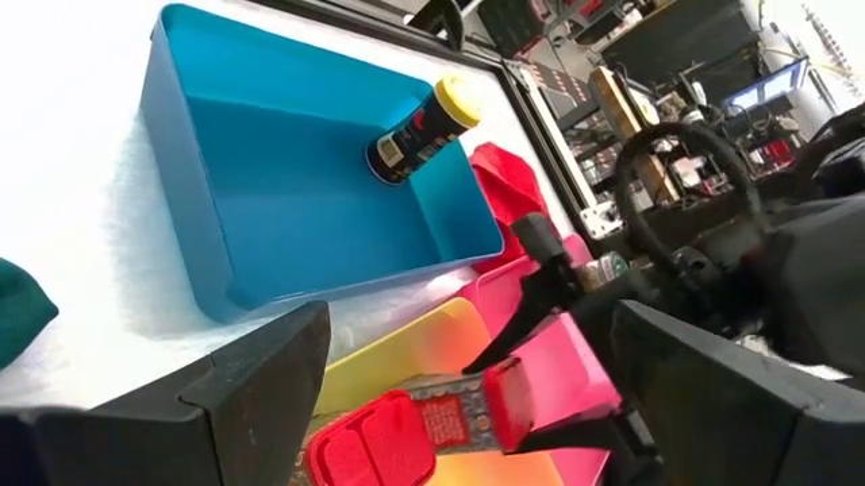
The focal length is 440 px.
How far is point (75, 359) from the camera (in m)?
0.21
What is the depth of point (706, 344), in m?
0.08
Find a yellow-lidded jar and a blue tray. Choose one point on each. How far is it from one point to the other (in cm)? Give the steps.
Yellow-lidded jar: pixel (422, 128), depth: about 37.6 cm
Blue tray: pixel (318, 176), depth: about 36.5 cm
Offset across the image: about 9.6 cm
Depth offset = 37.6 - 36.5 = 1.1 cm
Distance = sqrt(offset across the image^2 + depth offset^2) = sqrt(9.6^2 + 1.1^2) = 9.7 cm
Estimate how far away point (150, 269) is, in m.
0.25
